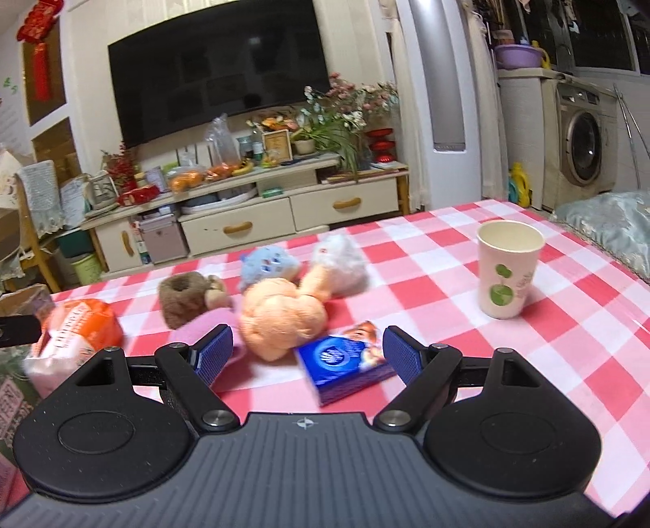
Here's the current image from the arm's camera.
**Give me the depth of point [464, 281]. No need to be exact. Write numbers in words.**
Three hundred thirty-two millimetres.

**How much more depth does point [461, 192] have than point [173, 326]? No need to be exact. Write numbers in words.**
Nine hundred sixty-five millimetres.

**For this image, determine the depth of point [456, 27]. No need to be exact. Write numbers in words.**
Nine hundred forty millimetres.

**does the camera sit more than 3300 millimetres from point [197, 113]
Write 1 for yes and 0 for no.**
0

